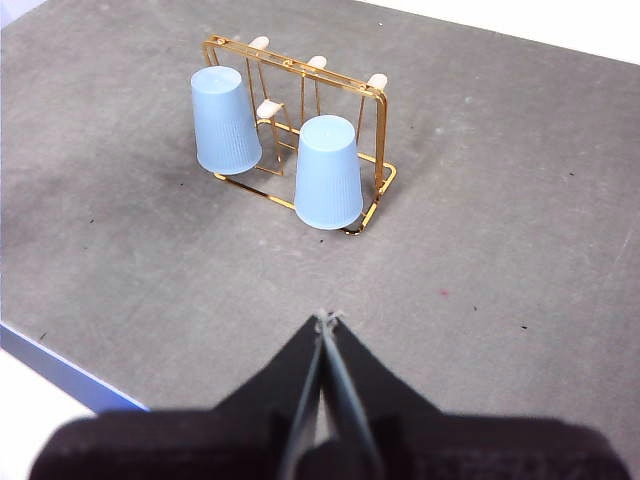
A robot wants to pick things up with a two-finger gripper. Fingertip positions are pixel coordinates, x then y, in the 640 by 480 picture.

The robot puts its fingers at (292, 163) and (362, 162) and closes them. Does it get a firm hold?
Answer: Yes

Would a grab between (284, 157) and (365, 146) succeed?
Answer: Yes

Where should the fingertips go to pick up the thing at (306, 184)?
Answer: [[288, 163], [367, 159]]

